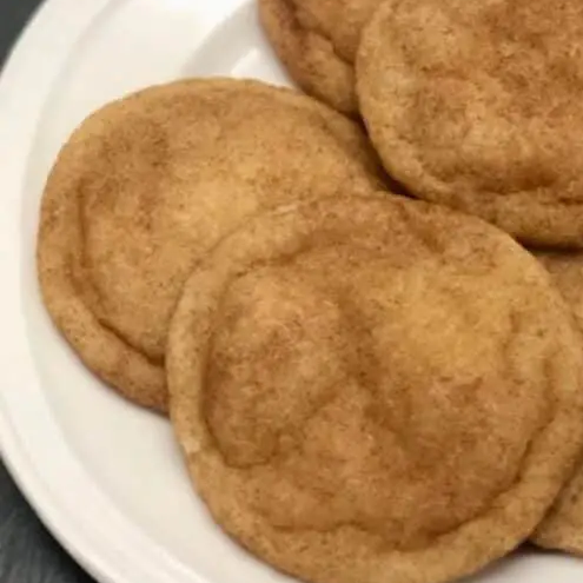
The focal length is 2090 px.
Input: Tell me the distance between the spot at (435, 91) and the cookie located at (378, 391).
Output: Just about 6.5cm.
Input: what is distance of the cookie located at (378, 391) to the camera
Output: 40.6cm.
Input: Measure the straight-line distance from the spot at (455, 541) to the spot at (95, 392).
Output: Around 8.6cm, point to point.
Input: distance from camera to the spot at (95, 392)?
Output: Depth: 43.4cm.
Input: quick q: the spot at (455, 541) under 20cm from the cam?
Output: no
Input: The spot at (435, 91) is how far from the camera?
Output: Roughly 43.2cm.
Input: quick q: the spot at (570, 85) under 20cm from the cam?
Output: no
